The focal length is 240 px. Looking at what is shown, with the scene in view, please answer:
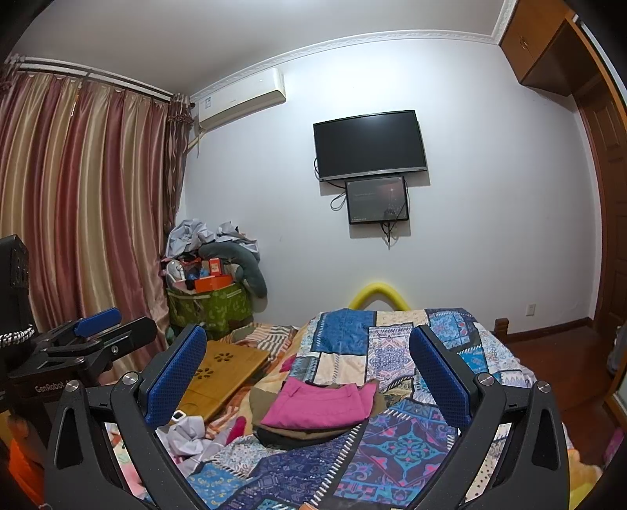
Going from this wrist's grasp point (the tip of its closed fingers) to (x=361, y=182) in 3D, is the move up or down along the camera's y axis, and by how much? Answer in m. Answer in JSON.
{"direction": "up", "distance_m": 0.539}

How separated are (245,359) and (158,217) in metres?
1.550

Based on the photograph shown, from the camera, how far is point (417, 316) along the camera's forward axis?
2.781ft

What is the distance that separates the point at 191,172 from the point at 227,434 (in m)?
2.253

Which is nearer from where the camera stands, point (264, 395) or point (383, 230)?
point (264, 395)

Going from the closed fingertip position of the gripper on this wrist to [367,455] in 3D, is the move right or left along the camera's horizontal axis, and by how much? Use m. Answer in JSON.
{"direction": "right", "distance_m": 0.103}

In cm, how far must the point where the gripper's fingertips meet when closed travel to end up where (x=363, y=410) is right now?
43.9

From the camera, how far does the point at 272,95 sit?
157.5 cm

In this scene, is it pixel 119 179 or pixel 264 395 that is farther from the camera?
pixel 119 179

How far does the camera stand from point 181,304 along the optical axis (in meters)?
1.658

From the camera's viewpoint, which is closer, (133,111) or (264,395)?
(264,395)

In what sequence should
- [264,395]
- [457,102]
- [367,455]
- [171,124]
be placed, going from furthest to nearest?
[171,124]
[457,102]
[264,395]
[367,455]

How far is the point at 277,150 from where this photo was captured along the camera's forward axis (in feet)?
5.675

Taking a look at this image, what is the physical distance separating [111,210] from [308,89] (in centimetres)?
174.3

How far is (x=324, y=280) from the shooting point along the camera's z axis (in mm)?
1747

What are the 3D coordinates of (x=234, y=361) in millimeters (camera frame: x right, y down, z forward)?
(-283, 396, 863)

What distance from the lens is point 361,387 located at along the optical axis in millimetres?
543

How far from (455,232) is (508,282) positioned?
1.897 feet

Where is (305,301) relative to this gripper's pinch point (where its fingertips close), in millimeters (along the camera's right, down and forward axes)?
(-11, 276, 1693)

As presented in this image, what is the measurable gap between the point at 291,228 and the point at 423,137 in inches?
45.88

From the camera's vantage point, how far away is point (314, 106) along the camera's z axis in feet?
5.161

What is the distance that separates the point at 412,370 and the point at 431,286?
41.58 inches

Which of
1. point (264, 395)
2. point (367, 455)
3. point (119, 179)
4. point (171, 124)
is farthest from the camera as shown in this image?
point (171, 124)

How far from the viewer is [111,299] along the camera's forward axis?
1.216 metres

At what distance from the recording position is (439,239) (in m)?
1.431

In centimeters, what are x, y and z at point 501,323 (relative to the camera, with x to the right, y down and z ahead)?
(88.2, 28.7, 80.4)

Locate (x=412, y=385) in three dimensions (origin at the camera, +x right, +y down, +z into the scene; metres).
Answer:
(0.253, 0.298, 0.485)
